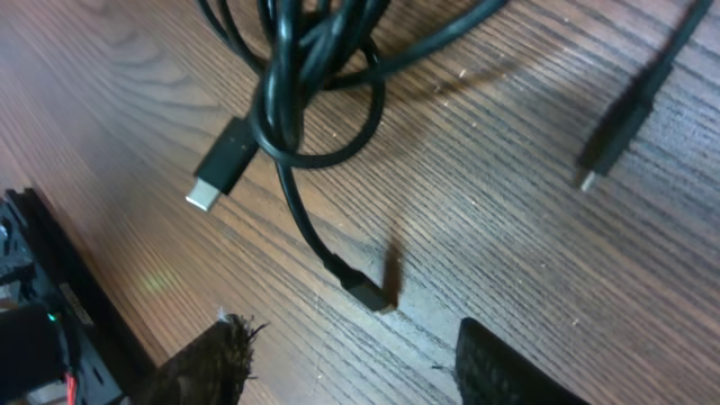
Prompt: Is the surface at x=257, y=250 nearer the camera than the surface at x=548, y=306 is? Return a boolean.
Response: false

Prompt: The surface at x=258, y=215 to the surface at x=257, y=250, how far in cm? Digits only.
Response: 2.0

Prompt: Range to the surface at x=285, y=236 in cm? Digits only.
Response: 19.2

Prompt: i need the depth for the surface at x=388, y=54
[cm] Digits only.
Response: 15.1

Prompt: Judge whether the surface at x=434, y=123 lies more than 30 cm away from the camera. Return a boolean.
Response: false

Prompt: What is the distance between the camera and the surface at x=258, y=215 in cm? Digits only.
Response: 20.0

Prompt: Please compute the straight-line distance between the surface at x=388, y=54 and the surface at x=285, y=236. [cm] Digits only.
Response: 10.3

